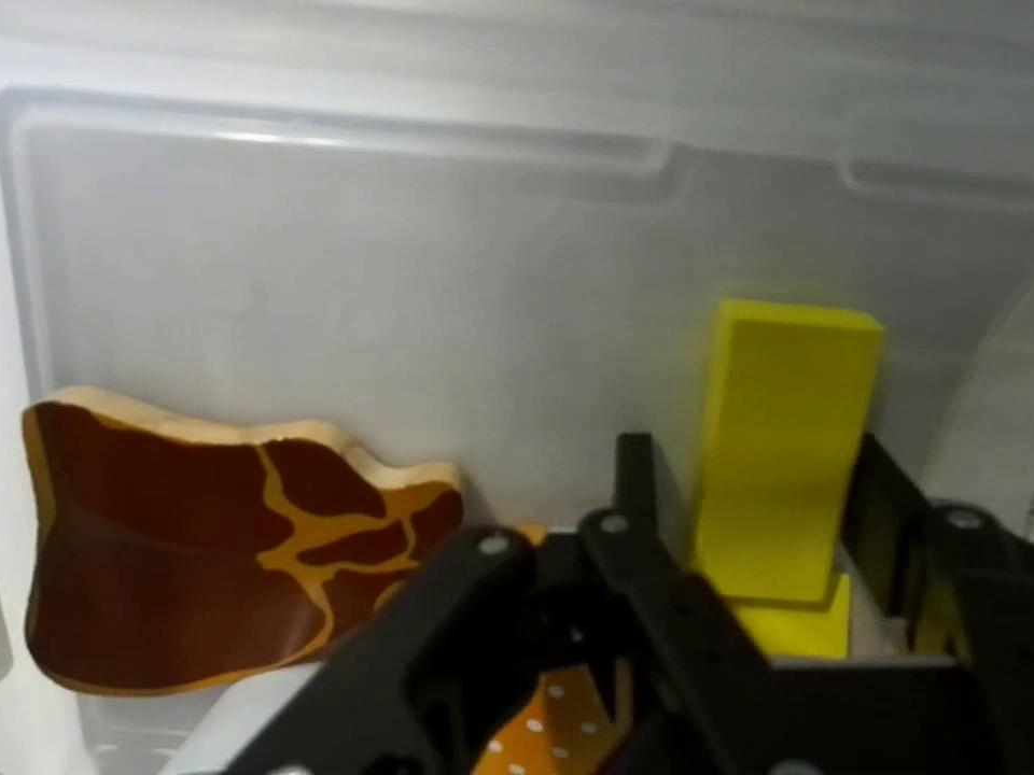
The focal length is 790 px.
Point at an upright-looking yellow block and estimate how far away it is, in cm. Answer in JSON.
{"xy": [787, 451], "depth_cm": 15.6}
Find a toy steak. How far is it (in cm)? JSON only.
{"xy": [200, 549], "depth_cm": 16.0}
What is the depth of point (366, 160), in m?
0.150
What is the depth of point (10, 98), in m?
0.146
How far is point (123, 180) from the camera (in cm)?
15.1
